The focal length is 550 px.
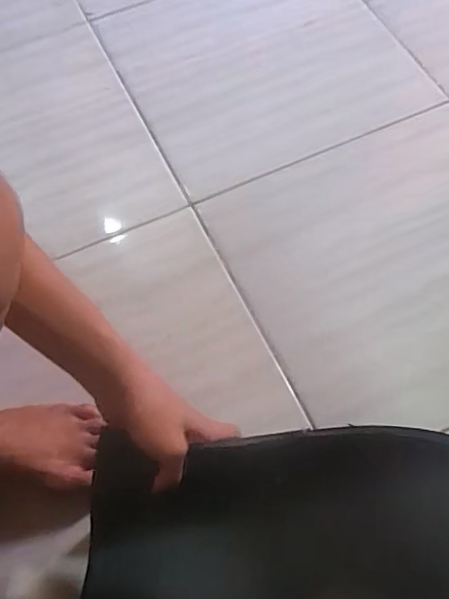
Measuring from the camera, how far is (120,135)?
80.3cm

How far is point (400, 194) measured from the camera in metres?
0.712

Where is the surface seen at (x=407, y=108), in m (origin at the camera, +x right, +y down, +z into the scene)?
(0.255, -0.257, 0.784)

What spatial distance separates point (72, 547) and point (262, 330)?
0.307m

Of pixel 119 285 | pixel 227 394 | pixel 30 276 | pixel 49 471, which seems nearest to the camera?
pixel 30 276

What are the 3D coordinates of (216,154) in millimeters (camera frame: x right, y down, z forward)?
(-9, -187, 770)

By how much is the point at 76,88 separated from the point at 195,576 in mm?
690

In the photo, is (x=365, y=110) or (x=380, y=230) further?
(x=365, y=110)

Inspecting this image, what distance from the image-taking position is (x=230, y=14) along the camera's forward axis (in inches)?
35.46

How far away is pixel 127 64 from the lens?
2.845 ft

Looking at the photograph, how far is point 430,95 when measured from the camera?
79.3 cm

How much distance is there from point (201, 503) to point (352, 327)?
0.872 ft

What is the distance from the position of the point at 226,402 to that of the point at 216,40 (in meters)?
0.576

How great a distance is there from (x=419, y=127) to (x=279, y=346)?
375 mm

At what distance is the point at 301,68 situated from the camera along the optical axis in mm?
836

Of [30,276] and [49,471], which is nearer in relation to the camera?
[30,276]

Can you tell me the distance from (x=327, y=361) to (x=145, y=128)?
0.423 m

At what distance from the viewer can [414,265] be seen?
658 mm

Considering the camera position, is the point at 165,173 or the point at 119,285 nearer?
the point at 119,285

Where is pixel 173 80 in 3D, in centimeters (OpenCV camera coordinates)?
(-7.0, -30.6, 84.4)

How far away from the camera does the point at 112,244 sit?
71.4 cm

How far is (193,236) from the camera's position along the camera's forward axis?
2.329ft

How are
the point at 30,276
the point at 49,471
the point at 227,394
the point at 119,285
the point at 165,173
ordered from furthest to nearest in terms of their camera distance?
the point at 165,173, the point at 119,285, the point at 227,394, the point at 49,471, the point at 30,276
